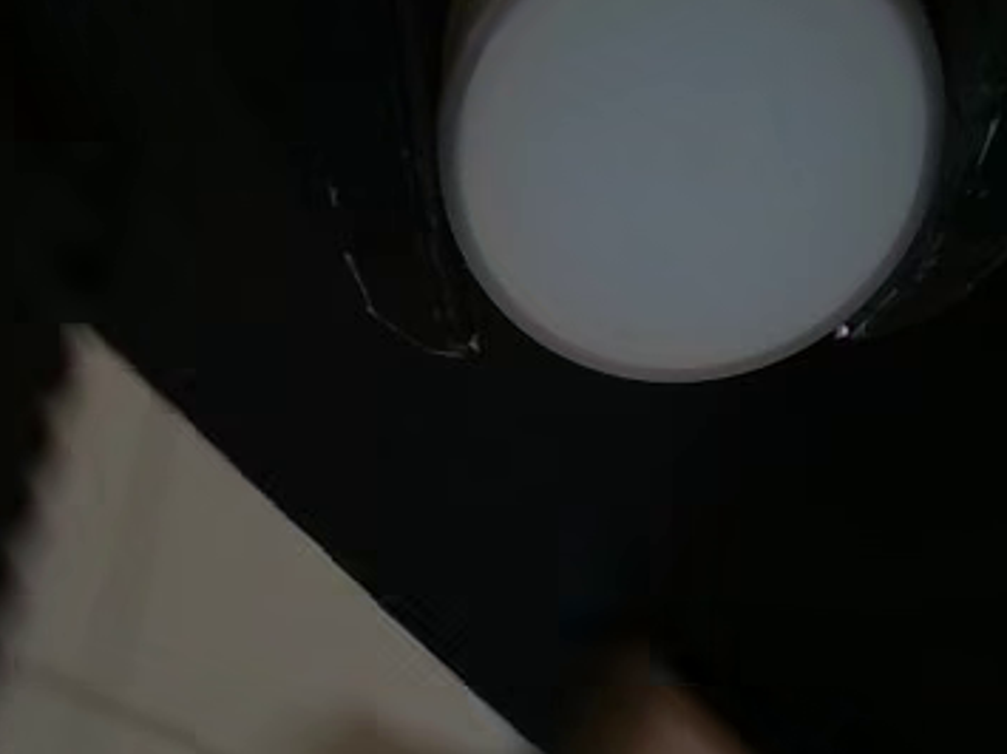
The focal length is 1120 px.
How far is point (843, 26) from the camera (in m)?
0.068
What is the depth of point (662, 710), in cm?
61.8
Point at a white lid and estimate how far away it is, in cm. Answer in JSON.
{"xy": [693, 117], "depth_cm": 7.1}
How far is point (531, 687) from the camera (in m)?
0.736
